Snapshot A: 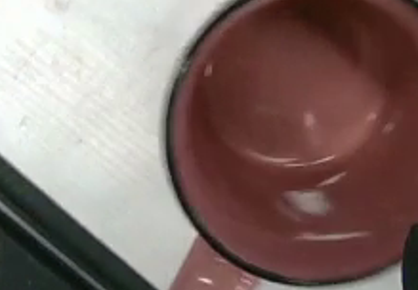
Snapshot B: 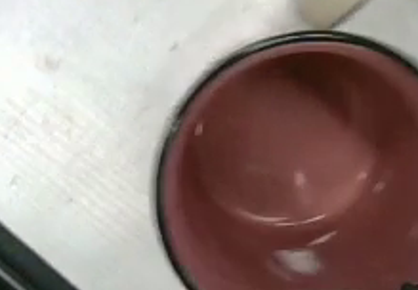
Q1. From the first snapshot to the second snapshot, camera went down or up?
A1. up

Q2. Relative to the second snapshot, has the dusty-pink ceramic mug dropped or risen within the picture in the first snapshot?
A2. risen

